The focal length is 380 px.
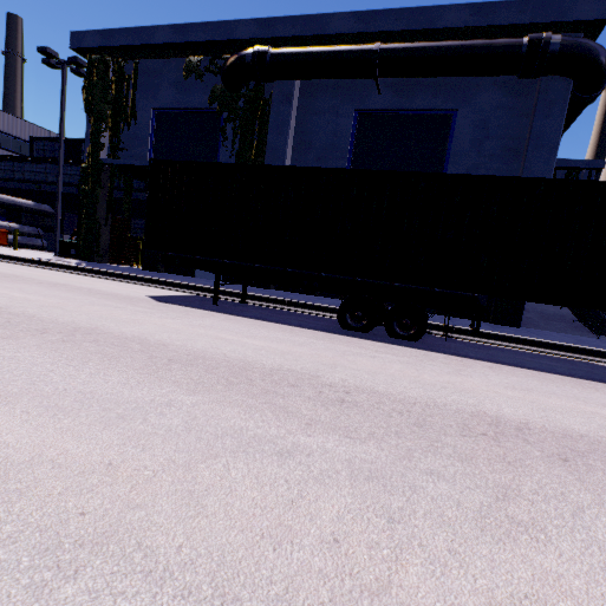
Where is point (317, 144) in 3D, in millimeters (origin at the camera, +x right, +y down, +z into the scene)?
(614, -6599, 16465)

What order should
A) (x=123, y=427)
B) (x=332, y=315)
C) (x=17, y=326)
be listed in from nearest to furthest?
(x=123, y=427) → (x=17, y=326) → (x=332, y=315)

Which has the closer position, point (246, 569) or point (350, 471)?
point (246, 569)

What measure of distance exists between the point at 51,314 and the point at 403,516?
5955mm

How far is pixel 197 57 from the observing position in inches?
714

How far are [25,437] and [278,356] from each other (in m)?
3.17

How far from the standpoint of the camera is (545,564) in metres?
1.58

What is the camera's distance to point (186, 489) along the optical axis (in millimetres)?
1810

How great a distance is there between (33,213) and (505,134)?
3470cm

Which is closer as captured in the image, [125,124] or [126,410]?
[126,410]

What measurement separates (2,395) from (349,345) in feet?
16.2

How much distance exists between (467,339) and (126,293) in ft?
29.7

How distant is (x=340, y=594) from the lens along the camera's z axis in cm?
129

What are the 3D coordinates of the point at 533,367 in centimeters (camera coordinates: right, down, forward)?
(427, 123, 685)

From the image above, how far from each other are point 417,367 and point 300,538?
14.0 feet

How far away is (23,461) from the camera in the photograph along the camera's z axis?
1881 mm

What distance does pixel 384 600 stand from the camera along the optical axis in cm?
129

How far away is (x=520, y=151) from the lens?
46.0ft

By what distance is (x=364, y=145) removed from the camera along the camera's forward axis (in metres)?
16.0

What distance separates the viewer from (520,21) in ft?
42.6

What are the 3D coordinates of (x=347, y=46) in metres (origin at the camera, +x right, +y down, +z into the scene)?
(1.64, -9.17, 14.30)

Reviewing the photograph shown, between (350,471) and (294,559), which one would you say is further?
(350,471)

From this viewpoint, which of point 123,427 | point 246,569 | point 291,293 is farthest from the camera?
point 291,293
